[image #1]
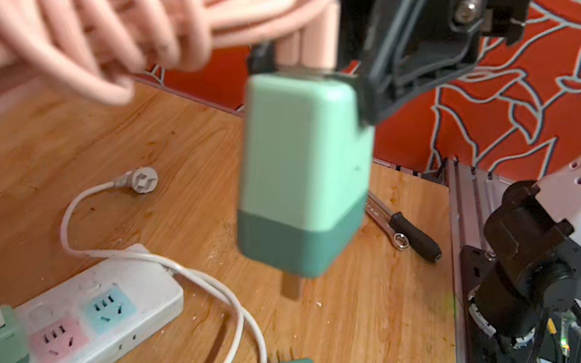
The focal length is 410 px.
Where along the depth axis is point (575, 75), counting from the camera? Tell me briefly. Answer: Somewhere near 60 cm.
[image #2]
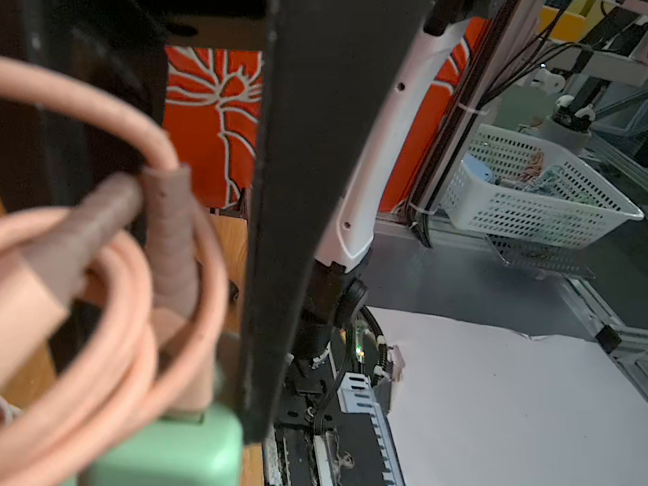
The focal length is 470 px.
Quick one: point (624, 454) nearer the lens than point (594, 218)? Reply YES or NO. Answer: YES
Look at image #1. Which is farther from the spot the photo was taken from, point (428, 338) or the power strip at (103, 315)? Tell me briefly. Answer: Point (428, 338), by depth.
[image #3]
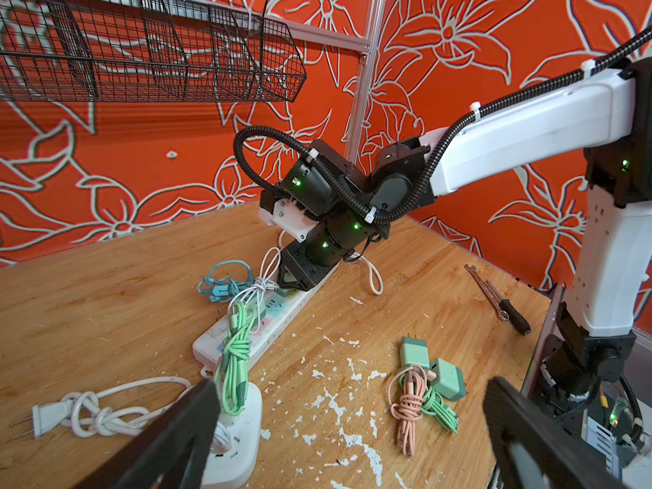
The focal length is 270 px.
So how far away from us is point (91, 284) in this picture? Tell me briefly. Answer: Around 50 cm.
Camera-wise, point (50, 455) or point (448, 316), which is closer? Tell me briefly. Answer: Point (50, 455) is the nearer one.
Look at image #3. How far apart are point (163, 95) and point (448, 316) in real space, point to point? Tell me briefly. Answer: approx 63 cm
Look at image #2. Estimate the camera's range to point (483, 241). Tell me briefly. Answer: It's 87 cm away.
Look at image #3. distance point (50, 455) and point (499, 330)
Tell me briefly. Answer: It's about 66 cm.
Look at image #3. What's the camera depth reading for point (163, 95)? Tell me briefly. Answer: That's 47 cm.
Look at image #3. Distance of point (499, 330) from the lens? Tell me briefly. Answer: Looks like 52 cm.
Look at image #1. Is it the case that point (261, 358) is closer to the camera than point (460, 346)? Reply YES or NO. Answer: YES
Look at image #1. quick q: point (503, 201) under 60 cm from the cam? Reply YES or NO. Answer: YES
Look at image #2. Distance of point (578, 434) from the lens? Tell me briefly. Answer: It's roughly 58 cm from the lens.
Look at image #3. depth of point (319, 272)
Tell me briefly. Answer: Around 39 cm.
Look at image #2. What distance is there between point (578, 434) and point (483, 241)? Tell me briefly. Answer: 36 cm
